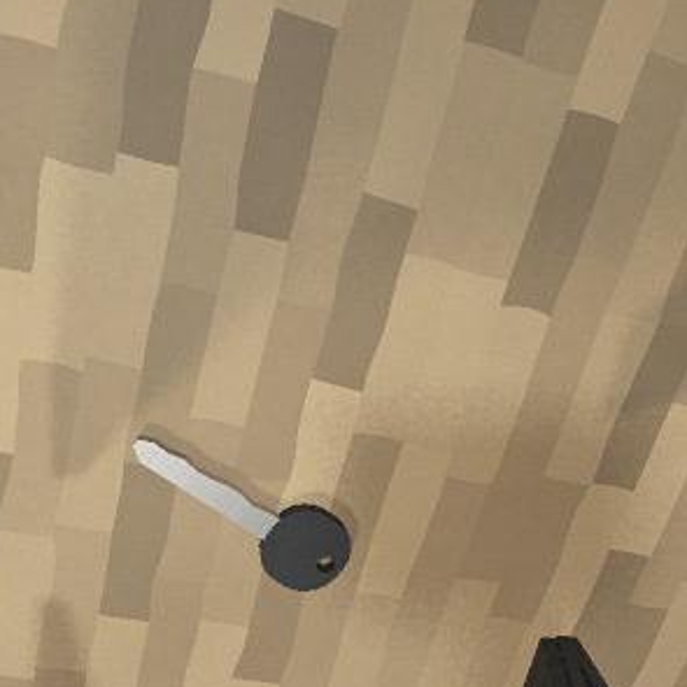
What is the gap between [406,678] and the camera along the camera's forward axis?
16.8 centimetres

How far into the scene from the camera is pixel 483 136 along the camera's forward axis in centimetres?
14.1

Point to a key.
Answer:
(278, 532)

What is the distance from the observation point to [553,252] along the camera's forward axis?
149 mm

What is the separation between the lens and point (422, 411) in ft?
0.499

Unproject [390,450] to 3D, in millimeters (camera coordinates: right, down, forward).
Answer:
(10, 23, 153)

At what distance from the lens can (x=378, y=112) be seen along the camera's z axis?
0.137 meters

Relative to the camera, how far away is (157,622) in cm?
15.3

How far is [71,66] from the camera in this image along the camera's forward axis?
0.416 ft

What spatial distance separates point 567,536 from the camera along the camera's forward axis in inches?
6.50
